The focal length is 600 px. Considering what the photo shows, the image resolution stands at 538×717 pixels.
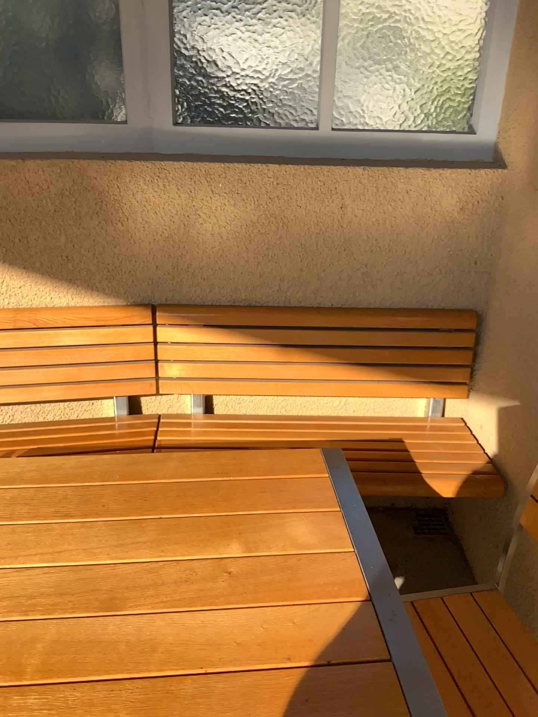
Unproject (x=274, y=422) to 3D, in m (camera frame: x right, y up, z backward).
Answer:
(0.02, -0.23, -2.03)

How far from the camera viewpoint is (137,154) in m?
1.89

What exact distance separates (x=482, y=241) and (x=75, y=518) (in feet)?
4.91

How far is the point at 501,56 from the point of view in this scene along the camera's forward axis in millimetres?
1838

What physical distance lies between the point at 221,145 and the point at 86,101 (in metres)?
0.44

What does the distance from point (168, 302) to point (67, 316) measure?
12.8 inches

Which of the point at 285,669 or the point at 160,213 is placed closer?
the point at 285,669

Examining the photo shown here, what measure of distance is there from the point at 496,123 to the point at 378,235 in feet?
1.62

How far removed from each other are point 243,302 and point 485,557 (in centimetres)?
113

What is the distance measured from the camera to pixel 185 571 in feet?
3.32

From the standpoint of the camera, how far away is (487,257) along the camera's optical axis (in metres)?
1.96

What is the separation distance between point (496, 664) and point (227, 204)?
141 centimetres

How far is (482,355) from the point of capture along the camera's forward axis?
79.8 inches

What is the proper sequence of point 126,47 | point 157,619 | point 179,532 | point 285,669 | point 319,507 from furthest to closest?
point 126,47 > point 319,507 > point 179,532 > point 157,619 > point 285,669

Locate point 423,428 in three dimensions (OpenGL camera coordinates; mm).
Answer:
(523, -247, -2051)

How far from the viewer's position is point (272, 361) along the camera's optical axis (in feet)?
6.63

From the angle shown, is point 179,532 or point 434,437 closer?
point 179,532

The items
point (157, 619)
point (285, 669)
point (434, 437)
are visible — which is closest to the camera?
point (285, 669)

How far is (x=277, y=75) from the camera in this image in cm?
190

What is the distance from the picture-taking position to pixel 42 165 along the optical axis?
5.84 ft

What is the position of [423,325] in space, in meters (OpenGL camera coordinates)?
(0.51, 0.11, -2.00)

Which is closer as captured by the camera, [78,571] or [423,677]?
[423,677]

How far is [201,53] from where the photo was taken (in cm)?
188
